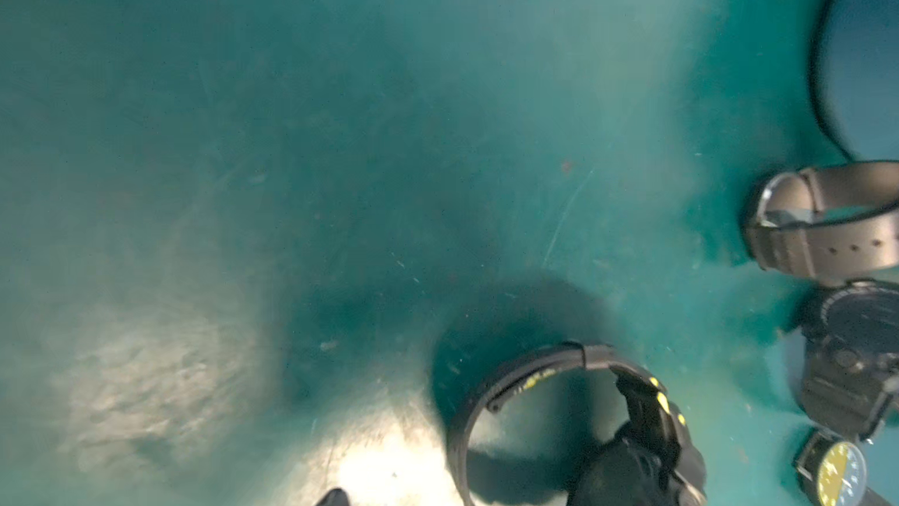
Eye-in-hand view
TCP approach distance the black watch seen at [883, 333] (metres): 0.077
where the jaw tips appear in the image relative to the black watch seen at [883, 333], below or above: below
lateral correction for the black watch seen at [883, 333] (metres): right 0.173
